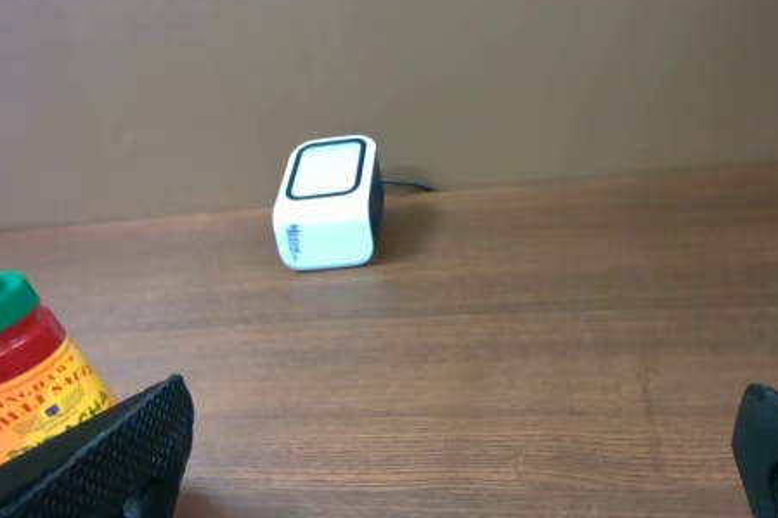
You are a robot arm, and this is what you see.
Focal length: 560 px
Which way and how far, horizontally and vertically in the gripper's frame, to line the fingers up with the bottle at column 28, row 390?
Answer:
left: 18 cm, then down: 10 cm
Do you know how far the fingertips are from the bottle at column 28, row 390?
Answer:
about 24 cm
